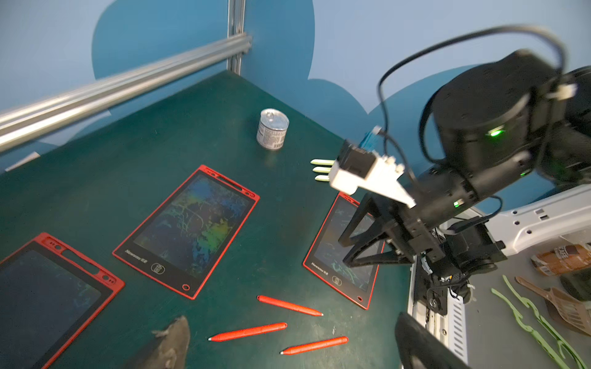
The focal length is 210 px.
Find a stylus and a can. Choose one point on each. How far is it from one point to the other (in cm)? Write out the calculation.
Stylus: at (263, 299), depth ≈ 33.8 cm
Can: at (274, 123), depth ≈ 49.3 cm
Gap in the image plane ≈ 32.1 cm
Depth gap = 49.3 - 33.8 = 15.5 cm
Distance = √(gap in the image plane² + depth gap²) = √(32.1² + 15.5²) = 35.6 cm
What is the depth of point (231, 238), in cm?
37.6
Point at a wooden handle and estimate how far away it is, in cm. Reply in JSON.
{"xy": [520, 279], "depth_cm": 53.7}
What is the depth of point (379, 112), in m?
0.608
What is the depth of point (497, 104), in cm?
15.4
